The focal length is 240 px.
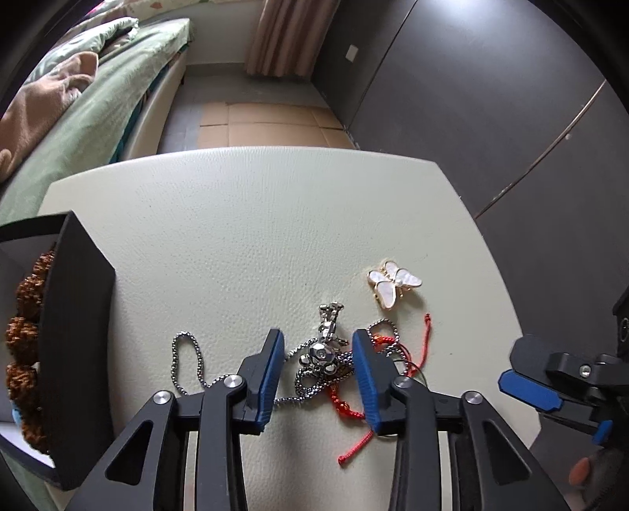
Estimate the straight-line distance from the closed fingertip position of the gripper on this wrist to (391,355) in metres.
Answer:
0.051

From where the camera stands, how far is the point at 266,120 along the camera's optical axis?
916mm

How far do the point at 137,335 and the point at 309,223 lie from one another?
12.9 cm

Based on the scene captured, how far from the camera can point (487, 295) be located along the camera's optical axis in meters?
0.188

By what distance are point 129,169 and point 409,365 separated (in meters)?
0.255

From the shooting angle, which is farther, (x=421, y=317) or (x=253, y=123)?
(x=253, y=123)

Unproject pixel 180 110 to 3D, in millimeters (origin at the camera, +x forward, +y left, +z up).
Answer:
(815, 643, 770)

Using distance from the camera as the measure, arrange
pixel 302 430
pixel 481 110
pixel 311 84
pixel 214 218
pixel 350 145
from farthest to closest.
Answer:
1. pixel 311 84
2. pixel 350 145
3. pixel 481 110
4. pixel 214 218
5. pixel 302 430

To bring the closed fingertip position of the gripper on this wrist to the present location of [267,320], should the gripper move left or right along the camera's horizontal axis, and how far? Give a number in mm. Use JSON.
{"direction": "left", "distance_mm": 26}

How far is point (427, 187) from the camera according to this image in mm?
228

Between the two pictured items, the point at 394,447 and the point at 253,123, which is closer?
the point at 394,447

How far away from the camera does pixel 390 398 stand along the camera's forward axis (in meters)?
0.073

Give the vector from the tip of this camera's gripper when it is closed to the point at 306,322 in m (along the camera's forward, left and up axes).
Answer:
(0.003, 0.006, 0.007)

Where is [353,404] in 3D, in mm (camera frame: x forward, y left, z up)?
(121, -21, -73)

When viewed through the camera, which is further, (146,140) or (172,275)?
(146,140)

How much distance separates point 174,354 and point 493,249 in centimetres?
66.2

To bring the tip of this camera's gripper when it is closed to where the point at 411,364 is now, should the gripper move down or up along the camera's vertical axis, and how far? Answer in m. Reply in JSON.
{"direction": "down", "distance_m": 0.024}

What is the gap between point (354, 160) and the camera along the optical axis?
21.1cm

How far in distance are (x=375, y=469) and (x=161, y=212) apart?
0.690ft

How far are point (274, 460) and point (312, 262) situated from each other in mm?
118

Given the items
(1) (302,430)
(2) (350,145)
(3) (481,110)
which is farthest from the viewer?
(2) (350,145)

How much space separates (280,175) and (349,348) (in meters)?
0.135

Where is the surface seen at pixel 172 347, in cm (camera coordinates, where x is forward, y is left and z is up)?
(10.5, 7.5, -3.9)

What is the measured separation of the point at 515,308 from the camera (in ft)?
1.457

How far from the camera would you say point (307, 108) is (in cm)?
105.5

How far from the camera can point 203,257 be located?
0.431ft

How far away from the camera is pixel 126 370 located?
91 mm
